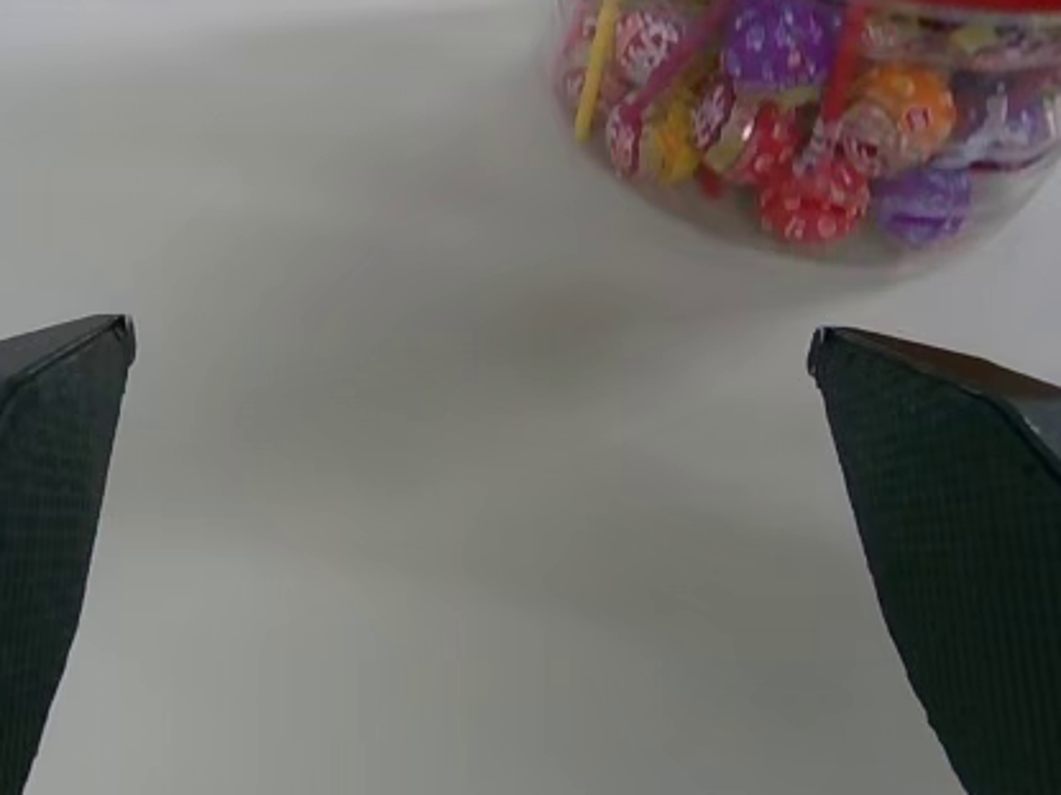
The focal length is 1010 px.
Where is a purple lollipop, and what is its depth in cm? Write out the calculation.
Location: (921, 208)
Opposite edges: (873, 208), (967, 208)
Span in pixels = 967 - 873 = 94 px
Physical span ≈ 2.0 cm
Depth = focal length · physical span / span in pixels = 1010 · 2.0 / 94 = 21.5 cm
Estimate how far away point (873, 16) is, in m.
0.18
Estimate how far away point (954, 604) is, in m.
0.08
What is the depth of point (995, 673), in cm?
7.2
